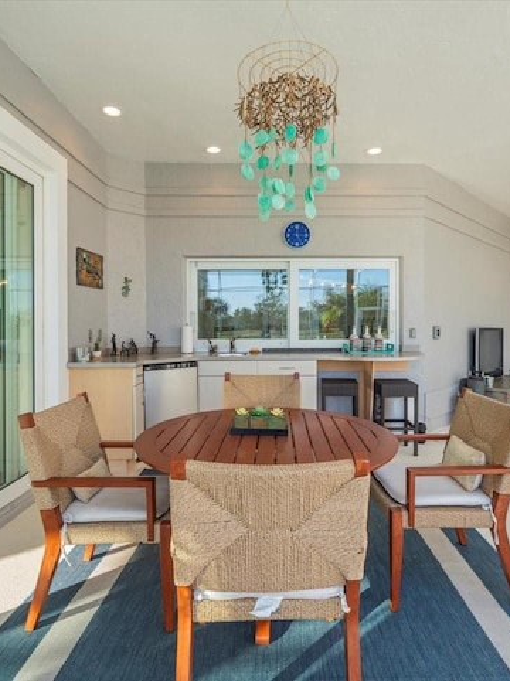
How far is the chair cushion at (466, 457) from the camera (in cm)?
194.8
